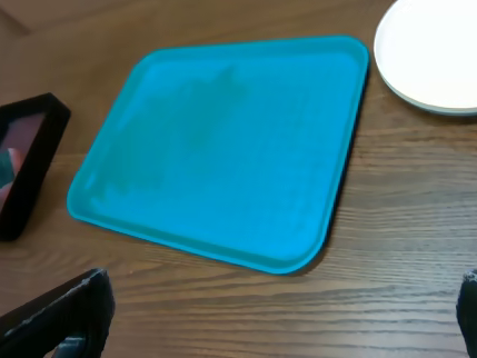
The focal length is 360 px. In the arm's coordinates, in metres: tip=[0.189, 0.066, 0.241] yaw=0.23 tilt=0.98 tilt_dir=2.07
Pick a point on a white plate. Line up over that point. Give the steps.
White plate: at (473, 41)
Spot straight below the gripper: (395, 333)
Offset right in the picture: about 0.120 m
Offset up in the picture: about 0.283 m
Picture right, in the arm's axes = (cos(yaw), sin(yaw)) = (cos(0.23), sin(0.23)) = (0.974, 0.228)
Picture up, in the arm's axes = (-sin(yaw), cos(yaw)) = (-0.228, 0.974)
Move = offset right * picture right + offset up * picture up = 0.120 * (0.974, 0.228) + 0.283 * (-0.228, 0.974) = (0.052, 0.303) m
Target = tip + move = (0.189, 0.066) + (0.052, 0.303) = (0.241, 0.369) m
Length of the move = sqrt(0.052^2 + 0.303^2) = 0.307 m
Lined up already (within 0.02 m)? 0.307 >= 0.02, so no
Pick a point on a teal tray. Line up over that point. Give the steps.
Teal tray: at (209, 176)
Spot straight below the gripper: (395, 333)
Offset right in the picture: about -0.206 m
Offset up in the picture: about 0.182 m
Picture right, in the arm's axes = (cos(yaw), sin(yaw)) = (cos(0.23), sin(0.23)) = (0.974, 0.228)
Picture up, in the arm's axes = (-sin(yaw), cos(yaw)) = (-0.228, 0.974)
Move = offset right * picture right + offset up * picture up = -0.206 * (0.974, 0.228) + 0.182 * (-0.228, 0.974) = (-0.242, 0.130) m
Target = tip + move = (0.189, 0.066) + (-0.242, 0.130) = (-0.053, 0.196) m
Length of the move = sqrt((-0.242)^2 + 0.130^2) = 0.275 m
Lined up already (within 0.02 m)? 0.275 >= 0.02, so no
